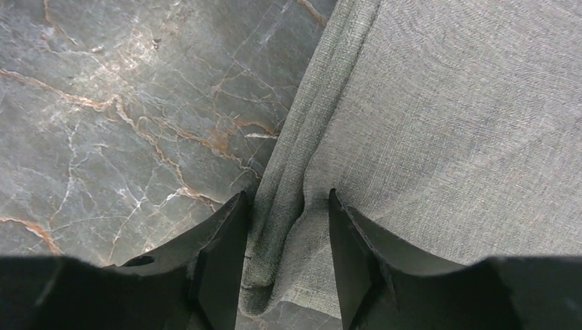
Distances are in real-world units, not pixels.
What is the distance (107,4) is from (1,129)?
67 mm

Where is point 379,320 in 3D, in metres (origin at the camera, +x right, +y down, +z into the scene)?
(0.018, 0.031, 0.065)

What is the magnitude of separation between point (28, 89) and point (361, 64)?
139 millimetres

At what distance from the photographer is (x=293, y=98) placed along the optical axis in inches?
5.81

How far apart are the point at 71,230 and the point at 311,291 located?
0.383 ft

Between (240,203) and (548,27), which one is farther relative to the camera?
(548,27)

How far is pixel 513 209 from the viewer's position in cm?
17.7

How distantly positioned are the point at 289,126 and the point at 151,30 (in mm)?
70

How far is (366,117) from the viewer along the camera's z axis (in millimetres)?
152

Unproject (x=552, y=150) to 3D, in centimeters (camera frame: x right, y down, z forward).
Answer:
(14.0, -0.8, 17.3)

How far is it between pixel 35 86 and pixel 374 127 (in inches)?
5.72

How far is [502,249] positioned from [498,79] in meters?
0.10

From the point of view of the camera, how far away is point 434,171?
6.39 inches

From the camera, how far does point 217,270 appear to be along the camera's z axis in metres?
0.08

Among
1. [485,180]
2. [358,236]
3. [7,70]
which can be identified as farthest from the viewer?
[485,180]

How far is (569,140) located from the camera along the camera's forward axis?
17.3 centimetres

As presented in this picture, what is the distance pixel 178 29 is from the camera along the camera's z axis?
0.13 metres

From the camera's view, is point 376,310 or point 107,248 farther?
point 107,248

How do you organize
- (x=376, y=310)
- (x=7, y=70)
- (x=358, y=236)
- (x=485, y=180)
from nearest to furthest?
(x=376, y=310) → (x=358, y=236) → (x=7, y=70) → (x=485, y=180)

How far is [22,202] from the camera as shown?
13.9 cm

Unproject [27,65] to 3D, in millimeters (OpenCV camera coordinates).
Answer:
(-105, -40, 128)

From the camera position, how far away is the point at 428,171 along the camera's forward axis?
6.37 inches
